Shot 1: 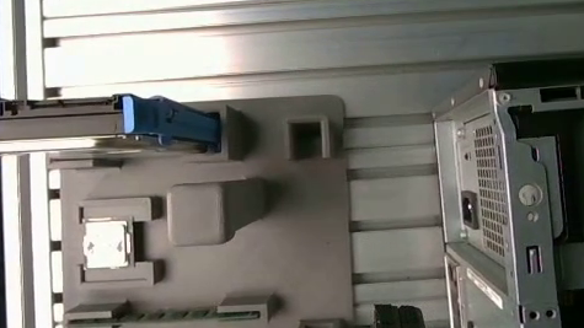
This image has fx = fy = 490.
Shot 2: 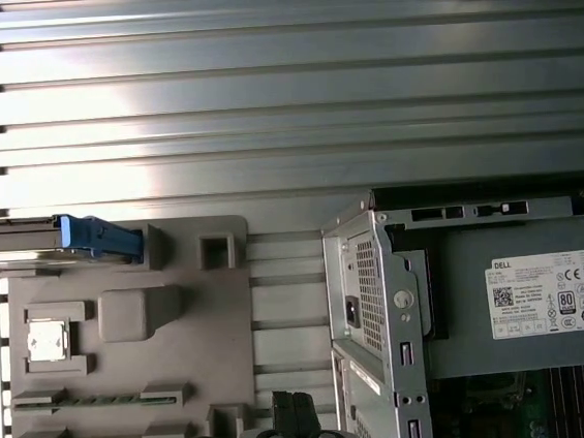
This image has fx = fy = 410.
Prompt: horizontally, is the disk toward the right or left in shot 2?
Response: left

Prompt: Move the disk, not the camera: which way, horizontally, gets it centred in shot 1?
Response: right

